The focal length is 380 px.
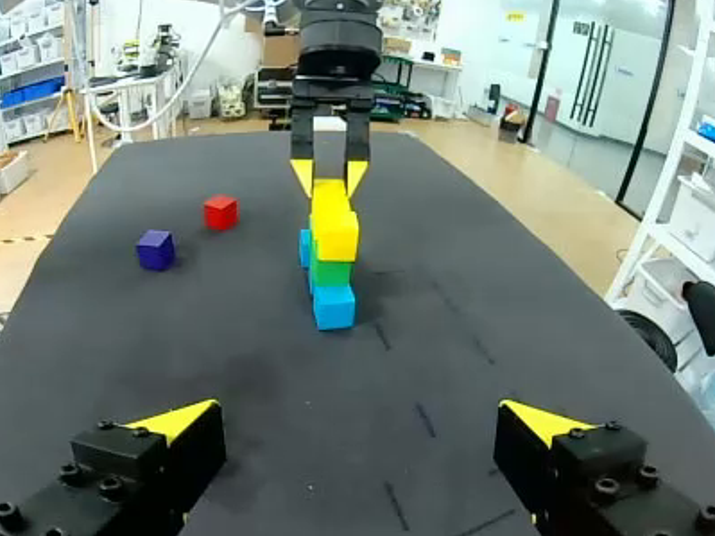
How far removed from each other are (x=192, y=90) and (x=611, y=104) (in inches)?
174.75

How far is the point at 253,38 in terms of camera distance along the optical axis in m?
3.549

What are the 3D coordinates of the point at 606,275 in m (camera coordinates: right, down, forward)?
(1.471, 0.037, 1.900)

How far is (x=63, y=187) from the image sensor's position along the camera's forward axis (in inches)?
90.04

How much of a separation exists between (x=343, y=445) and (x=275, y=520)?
0.230 ft

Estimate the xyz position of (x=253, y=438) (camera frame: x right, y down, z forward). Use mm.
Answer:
(-71, 114, 230)

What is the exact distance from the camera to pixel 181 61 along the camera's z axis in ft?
11.424

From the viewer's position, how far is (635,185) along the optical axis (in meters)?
2.767

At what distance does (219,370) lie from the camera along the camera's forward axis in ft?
0.897

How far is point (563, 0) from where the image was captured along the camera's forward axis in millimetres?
2968

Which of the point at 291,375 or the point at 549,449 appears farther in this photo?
the point at 291,375

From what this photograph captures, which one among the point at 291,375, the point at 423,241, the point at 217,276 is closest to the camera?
the point at 291,375

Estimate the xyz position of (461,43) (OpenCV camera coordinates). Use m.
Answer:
(1.283, -2.857, 4.081)

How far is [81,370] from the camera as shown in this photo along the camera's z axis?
0.810 feet

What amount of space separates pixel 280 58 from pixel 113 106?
5.926 ft

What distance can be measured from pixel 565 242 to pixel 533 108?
8.378 ft

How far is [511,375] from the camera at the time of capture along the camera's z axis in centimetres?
29.3

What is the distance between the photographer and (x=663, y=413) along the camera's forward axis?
0.825 feet

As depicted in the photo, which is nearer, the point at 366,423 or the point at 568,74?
the point at 366,423

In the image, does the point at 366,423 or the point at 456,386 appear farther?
the point at 456,386

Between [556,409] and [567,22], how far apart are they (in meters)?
4.495

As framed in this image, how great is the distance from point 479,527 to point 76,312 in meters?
0.388

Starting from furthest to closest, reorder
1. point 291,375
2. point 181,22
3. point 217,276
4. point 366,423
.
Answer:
point 181,22
point 217,276
point 291,375
point 366,423
